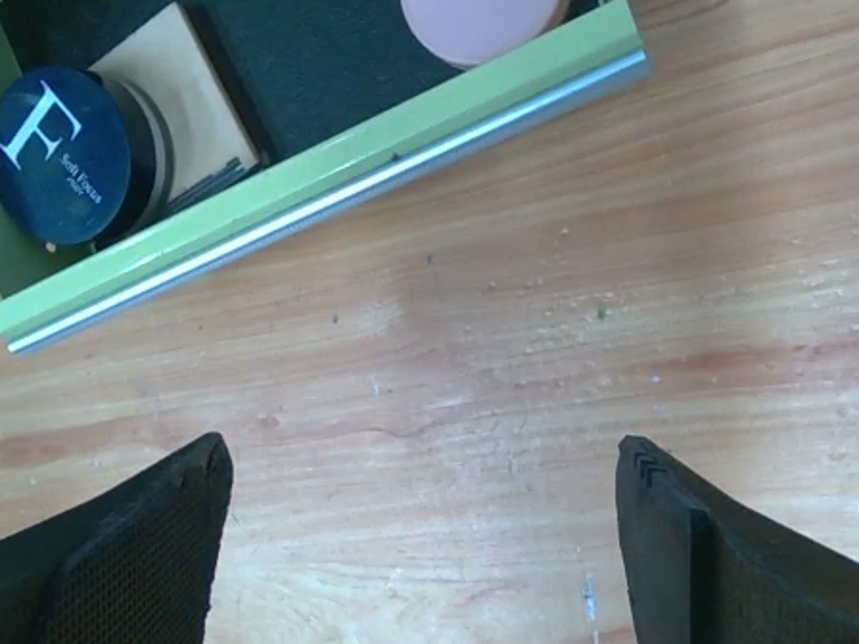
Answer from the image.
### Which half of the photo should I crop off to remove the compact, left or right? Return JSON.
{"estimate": "left"}

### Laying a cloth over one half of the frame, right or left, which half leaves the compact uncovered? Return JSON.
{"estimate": "right"}

